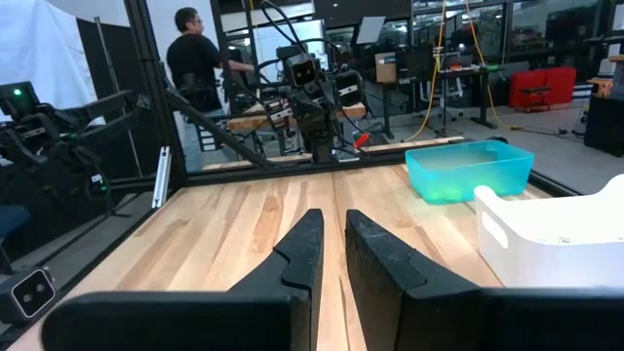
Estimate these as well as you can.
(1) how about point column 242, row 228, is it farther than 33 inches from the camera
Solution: no
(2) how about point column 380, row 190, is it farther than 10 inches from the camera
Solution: yes
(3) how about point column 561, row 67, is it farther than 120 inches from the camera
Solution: yes
